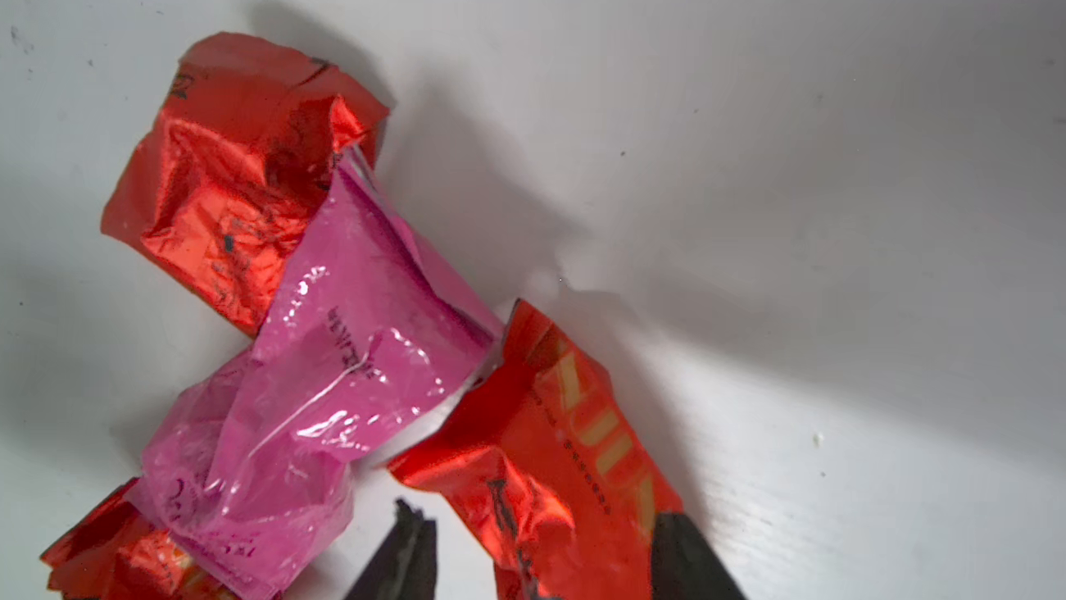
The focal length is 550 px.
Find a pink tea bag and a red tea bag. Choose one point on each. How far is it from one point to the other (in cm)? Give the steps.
Pink tea bag: at (378, 329), depth ≈ 12.0 cm
Red tea bag: at (225, 179), depth ≈ 14.0 cm
Gap across the image ≈ 5.5 cm
Depth gap = 14.0 - 12.0 = 2.0 cm
Straight-line distance = sqrt(gap across the image^2 + depth gap^2) = sqrt(5.5^2 + 2.0^2) = 5.9 cm
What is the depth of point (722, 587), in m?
0.075
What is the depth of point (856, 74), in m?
0.122
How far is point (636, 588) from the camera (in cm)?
12.3
